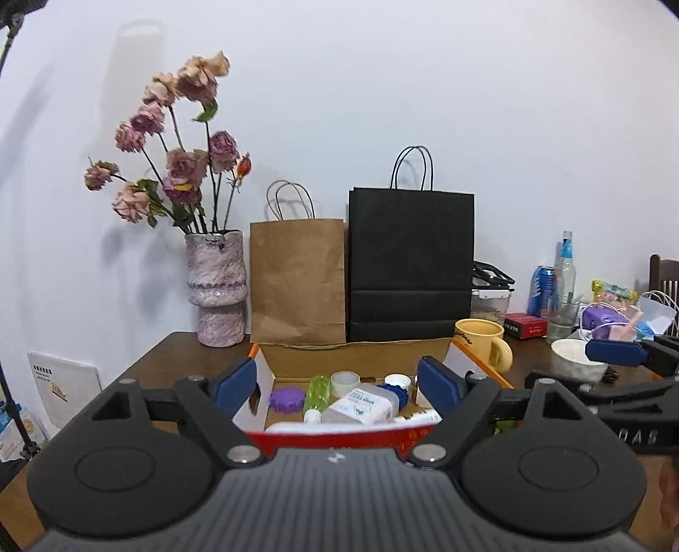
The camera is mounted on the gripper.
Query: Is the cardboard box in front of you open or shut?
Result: The cardboard box is open, with items visible inside it.
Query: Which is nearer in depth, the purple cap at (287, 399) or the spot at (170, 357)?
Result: The purple cap is nearer the lens.
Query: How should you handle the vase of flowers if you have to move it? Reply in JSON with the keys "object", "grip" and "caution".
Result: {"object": "vase of flowers", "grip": "hold the body of the vase firmly but gently, not the stems", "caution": "keep it upright and move slowly, as it is top-heavy and may be breakable"}
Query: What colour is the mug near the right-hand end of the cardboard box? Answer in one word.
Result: Yellow
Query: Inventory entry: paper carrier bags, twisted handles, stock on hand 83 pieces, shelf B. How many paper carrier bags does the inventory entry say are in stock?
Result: 83 pieces
